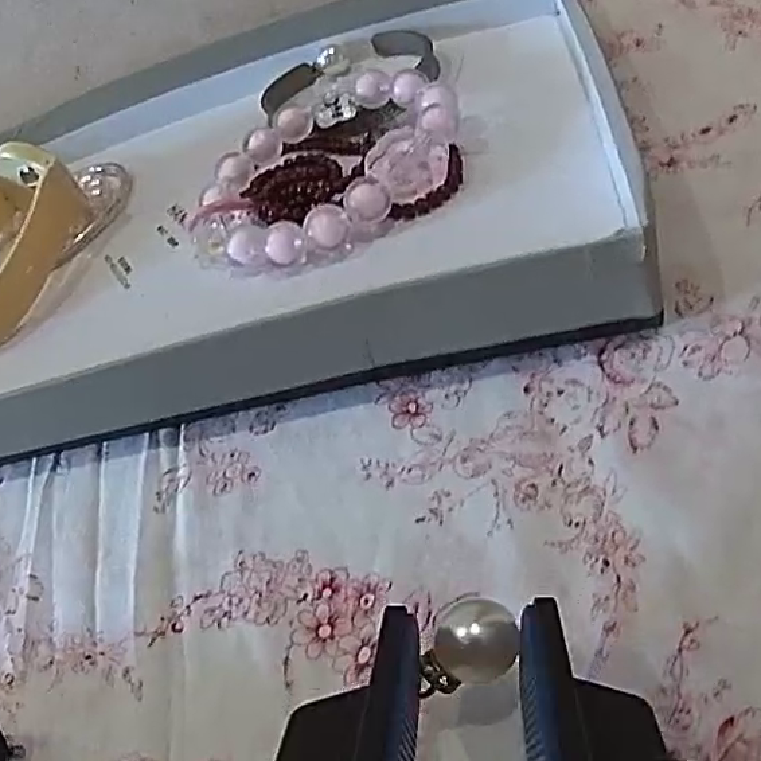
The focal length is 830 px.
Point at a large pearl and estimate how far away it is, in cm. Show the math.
Position in the image: (475, 637)
Endpoints: (475, 597), (475, 683)
Apparent size = 683 − 597 = 86 px
True size ≈ 1.4 cm
Distance = focal length × true size ÷ apparent size = 830 × 1.4 ÷ 86 = 13.5 cm
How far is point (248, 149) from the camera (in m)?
0.254
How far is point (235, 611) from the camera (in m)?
0.161
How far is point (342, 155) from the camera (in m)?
0.262
